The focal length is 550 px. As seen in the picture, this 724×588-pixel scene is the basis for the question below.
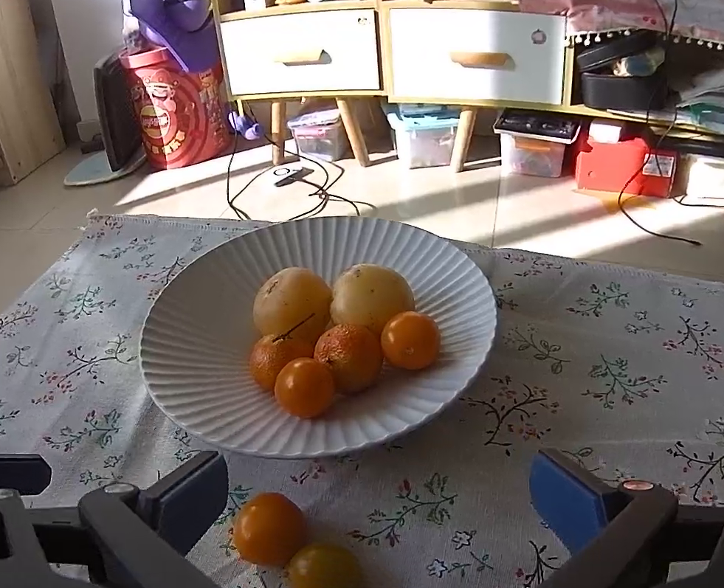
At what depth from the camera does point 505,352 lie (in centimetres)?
31.5

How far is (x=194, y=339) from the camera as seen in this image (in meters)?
0.314

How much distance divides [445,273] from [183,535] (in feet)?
0.838

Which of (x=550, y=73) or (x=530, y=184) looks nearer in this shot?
(x=550, y=73)

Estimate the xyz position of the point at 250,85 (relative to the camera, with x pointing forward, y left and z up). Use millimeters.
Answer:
(1163, 252, 471)

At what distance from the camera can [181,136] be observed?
1326mm

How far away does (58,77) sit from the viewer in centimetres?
158.2

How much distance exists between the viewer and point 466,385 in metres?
0.250

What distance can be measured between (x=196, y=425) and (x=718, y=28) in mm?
1138

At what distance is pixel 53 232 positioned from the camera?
3.956 feet

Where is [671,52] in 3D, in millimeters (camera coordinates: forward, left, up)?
(926, -631, 511)

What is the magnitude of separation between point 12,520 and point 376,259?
0.306 m

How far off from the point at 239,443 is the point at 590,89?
3.321 ft

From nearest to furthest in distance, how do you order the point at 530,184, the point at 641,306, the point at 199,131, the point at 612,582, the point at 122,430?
1. the point at 612,582
2. the point at 122,430
3. the point at 641,306
4. the point at 530,184
5. the point at 199,131

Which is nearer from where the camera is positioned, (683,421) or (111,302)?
(683,421)

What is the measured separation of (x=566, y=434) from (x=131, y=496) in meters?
0.230

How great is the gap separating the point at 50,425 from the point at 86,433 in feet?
0.098

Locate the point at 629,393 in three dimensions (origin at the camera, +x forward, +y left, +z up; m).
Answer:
(0.282, -0.152, -0.055)

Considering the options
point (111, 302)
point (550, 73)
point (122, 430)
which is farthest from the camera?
point (550, 73)

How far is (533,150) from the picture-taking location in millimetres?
1125

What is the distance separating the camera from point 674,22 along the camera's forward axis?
2.769 feet

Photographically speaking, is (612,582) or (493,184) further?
(493,184)

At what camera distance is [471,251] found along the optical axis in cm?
39.9
